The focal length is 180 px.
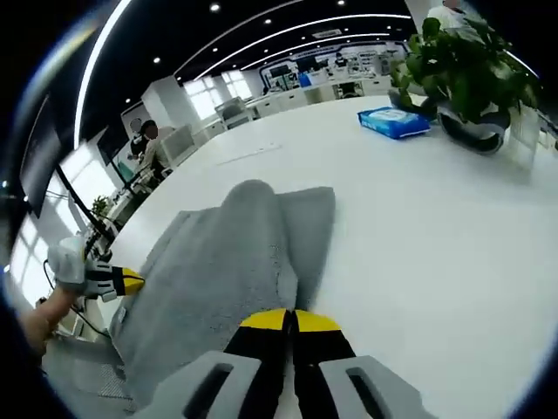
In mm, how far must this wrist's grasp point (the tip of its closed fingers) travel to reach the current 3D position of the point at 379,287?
69

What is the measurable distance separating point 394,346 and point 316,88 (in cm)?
345.1

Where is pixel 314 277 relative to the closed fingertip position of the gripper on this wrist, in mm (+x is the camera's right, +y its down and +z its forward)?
(14, -4, 37)

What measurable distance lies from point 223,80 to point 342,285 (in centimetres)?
664.8

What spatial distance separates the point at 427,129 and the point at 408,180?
214 mm

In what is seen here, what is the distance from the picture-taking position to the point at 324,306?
14.3 centimetres

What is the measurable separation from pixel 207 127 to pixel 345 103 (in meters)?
2.713

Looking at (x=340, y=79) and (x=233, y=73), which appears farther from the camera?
(x=233, y=73)

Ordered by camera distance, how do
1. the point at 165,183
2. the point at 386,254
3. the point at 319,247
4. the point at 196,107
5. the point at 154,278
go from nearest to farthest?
the point at 386,254, the point at 319,247, the point at 154,278, the point at 165,183, the point at 196,107

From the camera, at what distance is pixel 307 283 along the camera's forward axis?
161mm

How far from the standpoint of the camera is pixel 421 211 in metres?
0.170

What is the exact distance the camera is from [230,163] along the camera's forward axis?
51.7 centimetres

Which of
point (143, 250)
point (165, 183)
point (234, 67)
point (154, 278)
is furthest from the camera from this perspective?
point (234, 67)

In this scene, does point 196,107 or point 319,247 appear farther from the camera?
point 196,107

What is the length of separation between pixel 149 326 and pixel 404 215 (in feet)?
1.174

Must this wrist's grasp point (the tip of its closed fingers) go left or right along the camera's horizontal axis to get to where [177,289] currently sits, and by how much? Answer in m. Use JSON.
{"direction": "left", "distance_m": 0.160}

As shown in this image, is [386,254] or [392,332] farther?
[386,254]

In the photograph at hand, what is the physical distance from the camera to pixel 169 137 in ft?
4.836

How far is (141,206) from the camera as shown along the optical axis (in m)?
0.682

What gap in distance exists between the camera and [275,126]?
2.282 feet

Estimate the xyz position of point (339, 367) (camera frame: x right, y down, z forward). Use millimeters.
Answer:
(20, 54, 51)

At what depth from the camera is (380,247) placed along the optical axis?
16.3 centimetres

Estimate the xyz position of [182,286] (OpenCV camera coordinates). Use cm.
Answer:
(-13.8, 8.6, 20.5)

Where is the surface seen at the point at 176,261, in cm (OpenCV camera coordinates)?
(-17.8, 6.4, 25.4)

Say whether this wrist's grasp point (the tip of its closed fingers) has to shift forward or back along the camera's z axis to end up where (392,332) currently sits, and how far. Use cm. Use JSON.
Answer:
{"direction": "back", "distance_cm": 2.3}

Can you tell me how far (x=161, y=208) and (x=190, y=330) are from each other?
0.484 metres

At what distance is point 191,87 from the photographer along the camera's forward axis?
11.655ft
